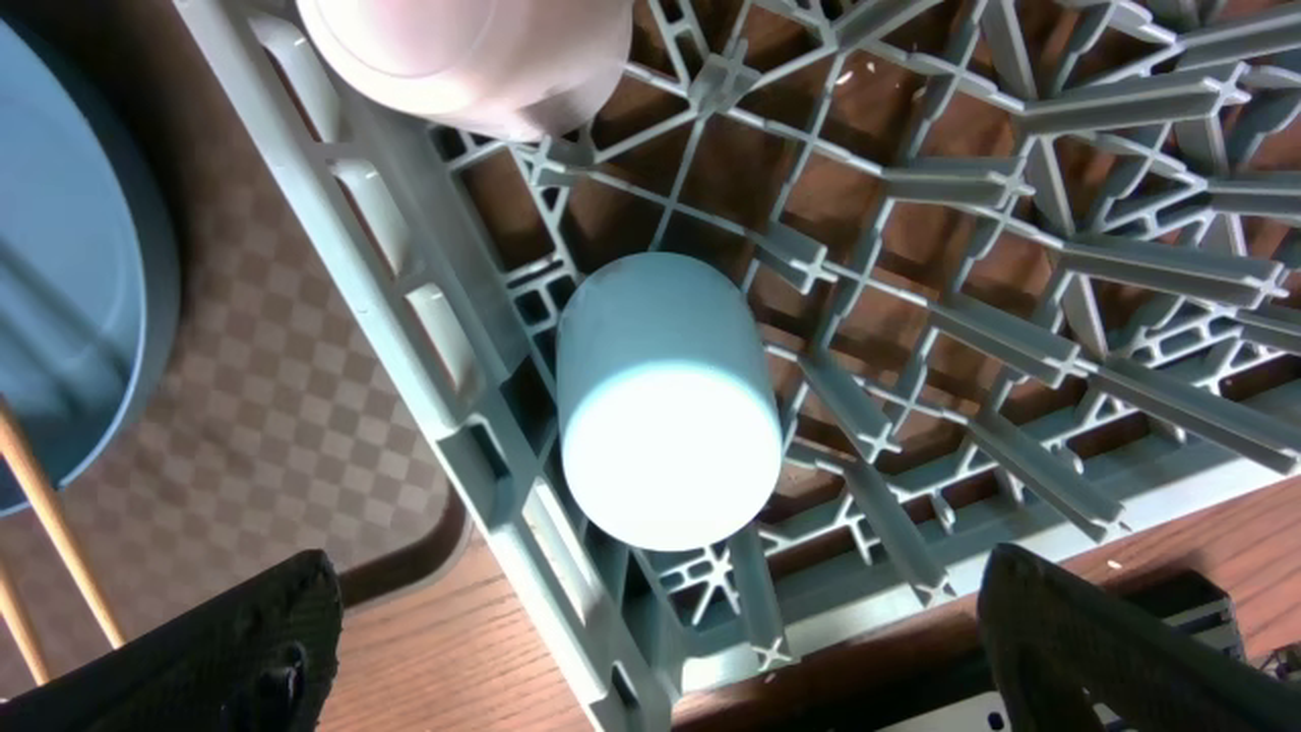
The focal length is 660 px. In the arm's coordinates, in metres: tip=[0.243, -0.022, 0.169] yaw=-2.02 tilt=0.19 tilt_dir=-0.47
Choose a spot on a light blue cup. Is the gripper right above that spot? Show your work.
Light blue cup: at (667, 403)
Spot straight below the gripper: (644, 431)
Offset right in the picture ≈ 0.005 m
Offset up in the picture ≈ 0.007 m
Picture right, in the arm's axes = (cos(yaw), sin(yaw)) = (cos(-2.02), sin(-2.02)) = (-0.434, -0.901)
Picture up, in the arm's axes = (-sin(yaw), cos(yaw)) = (0.901, -0.434)
Move = offset right · picture right + offset up · picture up = 0.005 · (-0.434, -0.901) + 0.007 · (0.901, -0.434) = (0.004, -0.008) m
Goal = tip + move = (0.243, -0.022) + (0.004, -0.008) = (0.247, -0.030) m
Distance to move = √(0.004² + (-0.008)²) = 0.009 m
Lined up (within 0.02 m)? 0.009 < 0.02, so yes
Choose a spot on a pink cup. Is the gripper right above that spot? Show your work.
Pink cup: at (468, 49)
Spot straight below the gripper: (644, 431)
Offset right in the picture ≈ -0.039 m
Offset up in the picture ≈ 0.089 m
Picture right, in the arm's axes = (cos(yaw), sin(yaw)) = (cos(-2.02), sin(-2.02)) = (-0.434, -0.901)
Picture up, in the arm's axes = (-sin(yaw), cos(yaw)) = (0.901, -0.434)
Move = offset right · picture right + offset up · picture up = -0.039 · (-0.434, -0.901) + 0.089 · (0.901, -0.434) = (0.097, -0.003) m
Goal = tip + move = (0.243, -0.022) + (0.097, -0.003) = (0.340, -0.025) m
Distance to move = √(0.097² + (-0.003)²) = 0.097 m
Lined up (within 0.02 m)? 0.097 ≥ 0.02, so no
